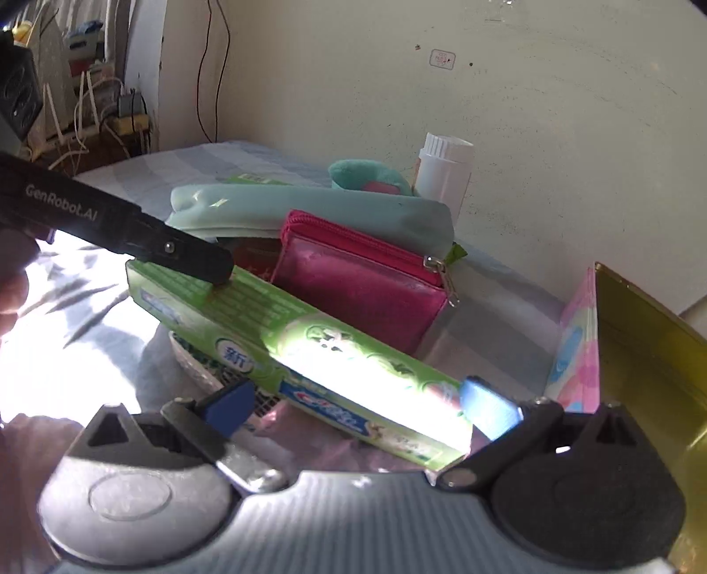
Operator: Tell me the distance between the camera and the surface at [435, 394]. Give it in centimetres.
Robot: 12.4cm.
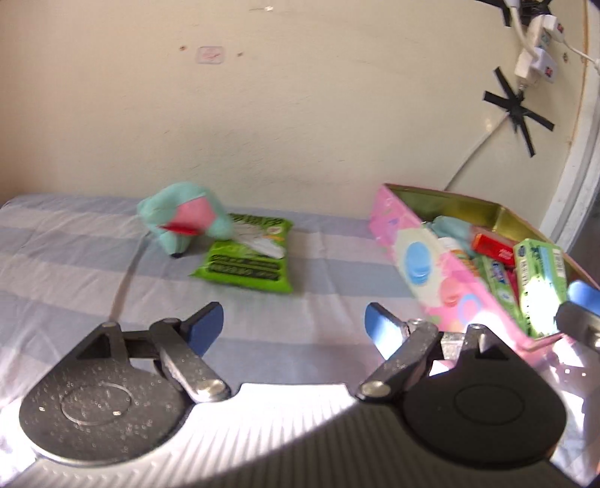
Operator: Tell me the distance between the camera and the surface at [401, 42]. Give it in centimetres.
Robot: 28.4cm.
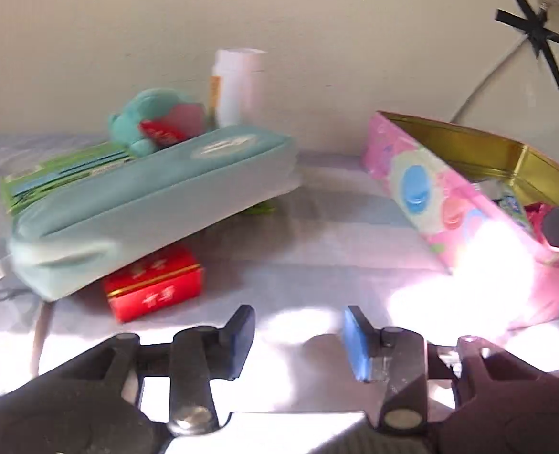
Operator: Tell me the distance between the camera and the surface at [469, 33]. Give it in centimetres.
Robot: 37.7cm.
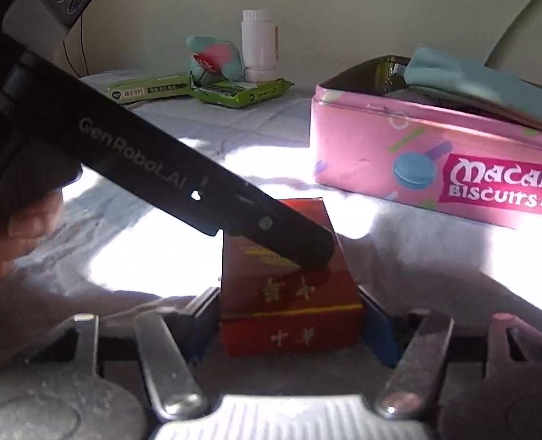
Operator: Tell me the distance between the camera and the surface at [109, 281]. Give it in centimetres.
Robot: 18.8cm.
